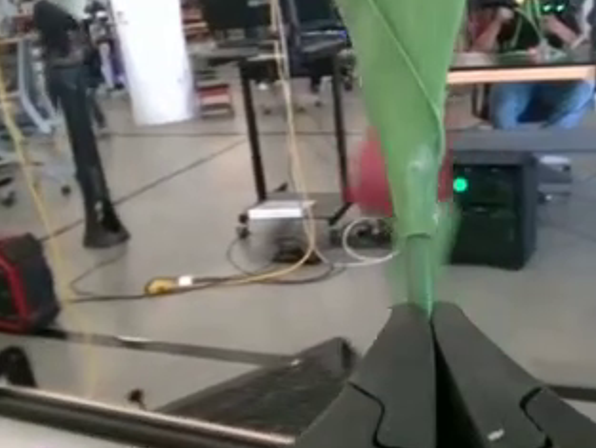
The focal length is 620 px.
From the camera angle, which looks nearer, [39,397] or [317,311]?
[39,397]

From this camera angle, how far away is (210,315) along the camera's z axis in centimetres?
262.9

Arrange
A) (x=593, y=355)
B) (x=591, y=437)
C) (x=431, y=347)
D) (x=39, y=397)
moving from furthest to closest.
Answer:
(x=593, y=355)
(x=39, y=397)
(x=431, y=347)
(x=591, y=437)

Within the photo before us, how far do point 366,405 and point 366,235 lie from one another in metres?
3.172

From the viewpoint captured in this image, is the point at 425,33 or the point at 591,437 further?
the point at 425,33

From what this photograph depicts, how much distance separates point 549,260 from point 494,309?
576 mm

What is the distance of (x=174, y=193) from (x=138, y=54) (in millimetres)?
1326

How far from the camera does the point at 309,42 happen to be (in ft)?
9.397

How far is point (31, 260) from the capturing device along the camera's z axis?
104.75 inches

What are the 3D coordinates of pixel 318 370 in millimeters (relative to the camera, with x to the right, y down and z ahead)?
(42, 270, 1136)

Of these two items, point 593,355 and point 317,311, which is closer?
point 593,355

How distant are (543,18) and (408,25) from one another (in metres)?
2.857

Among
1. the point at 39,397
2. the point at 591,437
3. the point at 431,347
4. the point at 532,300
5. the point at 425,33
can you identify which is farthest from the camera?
the point at 532,300

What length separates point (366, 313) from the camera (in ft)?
8.276

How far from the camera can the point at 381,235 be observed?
320.7cm

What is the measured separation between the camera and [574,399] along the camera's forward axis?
1.910 m

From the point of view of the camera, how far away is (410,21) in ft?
0.353

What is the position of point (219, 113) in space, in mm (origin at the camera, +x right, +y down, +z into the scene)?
(-659, -961, 5495)

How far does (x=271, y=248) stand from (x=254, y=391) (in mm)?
2133

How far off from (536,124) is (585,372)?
136.1 centimetres

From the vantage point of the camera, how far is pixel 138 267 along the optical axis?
3144mm

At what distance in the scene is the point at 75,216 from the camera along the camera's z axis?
3.899m

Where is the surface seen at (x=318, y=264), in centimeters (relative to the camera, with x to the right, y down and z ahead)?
(11.1, 19.4, 299.7)
